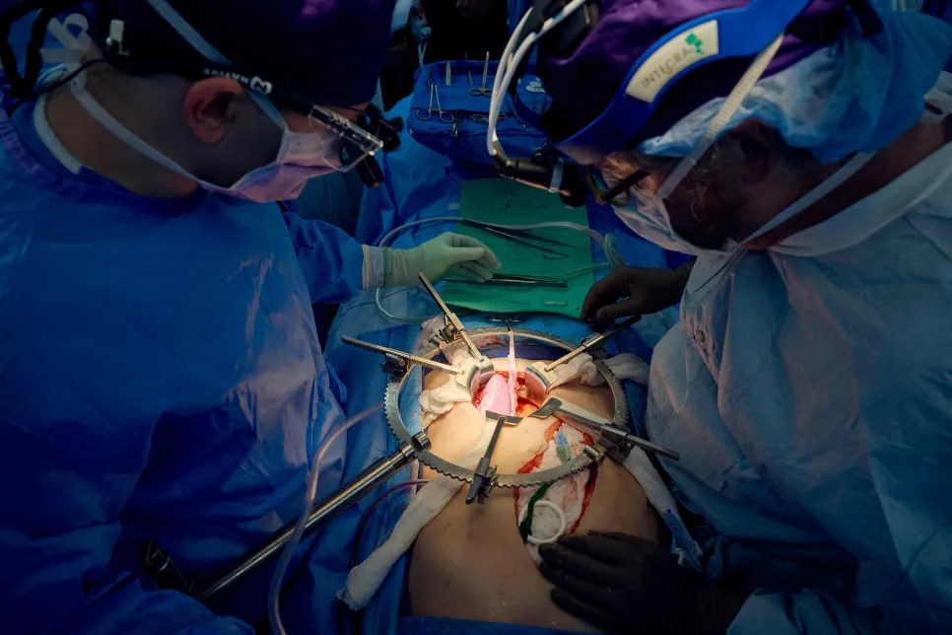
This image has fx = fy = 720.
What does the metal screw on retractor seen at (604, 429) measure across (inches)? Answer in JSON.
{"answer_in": 1}
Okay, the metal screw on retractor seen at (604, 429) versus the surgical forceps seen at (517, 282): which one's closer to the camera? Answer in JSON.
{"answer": "metal screw on retractor"}
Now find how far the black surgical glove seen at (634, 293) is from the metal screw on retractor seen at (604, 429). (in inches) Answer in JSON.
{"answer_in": 9}
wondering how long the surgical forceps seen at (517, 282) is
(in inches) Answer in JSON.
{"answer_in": 7}
